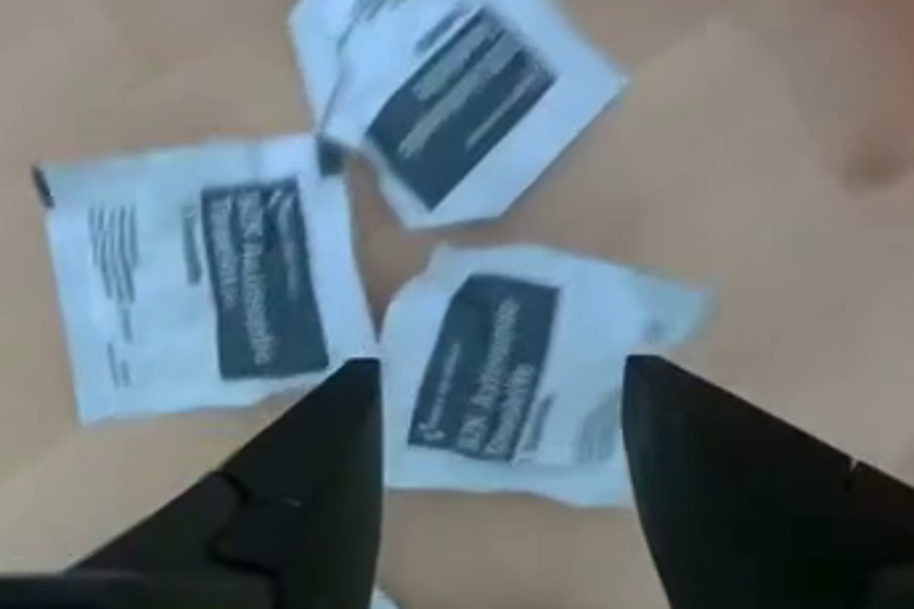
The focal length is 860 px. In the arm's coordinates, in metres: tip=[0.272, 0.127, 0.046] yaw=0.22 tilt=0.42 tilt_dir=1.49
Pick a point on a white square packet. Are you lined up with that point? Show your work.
White square packet: at (520, 321)
Spot straight below the gripper: (441, 353)
Offset right in the picture ~ 0.015 m
Offset up in the picture ~ 0.006 m
Picture right, in the arm's axes = (cos(yaw), sin(yaw)) = (cos(0.22), sin(0.22)) = (0.976, 0.218)
Picture up, in the arm's axes = (-sin(yaw), cos(yaw)) = (-0.218, 0.976)
Move = offset right * picture right + offset up * picture up = 0.015 * (0.976, 0.218) + 0.006 * (-0.218, 0.976) = (0.013, 0.009) m
Target = tip + move = (0.272, 0.127) + (0.013, 0.009) = (0.285, 0.136) m
Length of the move = sqrt(0.013**2 + 0.009**2) = 0.016 m
Lined up (within 0.02 m)? 0.016 < 0.02, so yes
